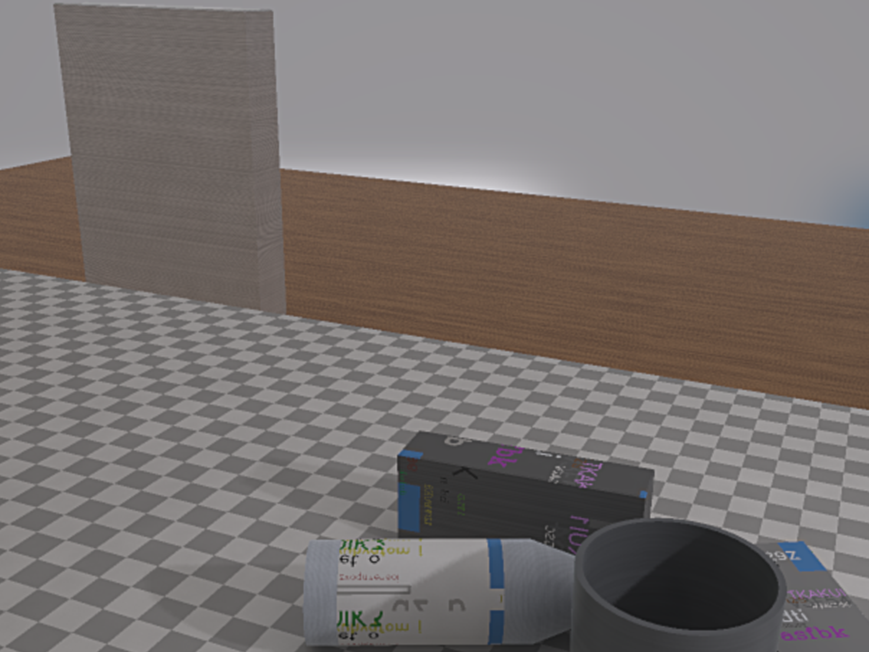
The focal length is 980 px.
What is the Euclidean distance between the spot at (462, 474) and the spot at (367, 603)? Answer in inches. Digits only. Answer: 4.0
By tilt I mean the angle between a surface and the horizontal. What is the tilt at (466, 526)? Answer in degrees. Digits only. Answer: 90
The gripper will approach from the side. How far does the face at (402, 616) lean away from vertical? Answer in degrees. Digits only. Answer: 7
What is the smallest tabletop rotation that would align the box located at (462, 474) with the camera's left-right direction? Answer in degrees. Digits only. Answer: 20
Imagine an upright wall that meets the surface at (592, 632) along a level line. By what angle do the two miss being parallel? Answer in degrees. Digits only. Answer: 1
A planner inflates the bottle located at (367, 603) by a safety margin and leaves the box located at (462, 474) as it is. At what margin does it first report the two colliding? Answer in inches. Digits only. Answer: 0.9
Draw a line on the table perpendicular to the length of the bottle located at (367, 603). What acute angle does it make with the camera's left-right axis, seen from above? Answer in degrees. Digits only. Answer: 89
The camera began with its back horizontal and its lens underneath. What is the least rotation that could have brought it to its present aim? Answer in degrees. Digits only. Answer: 71
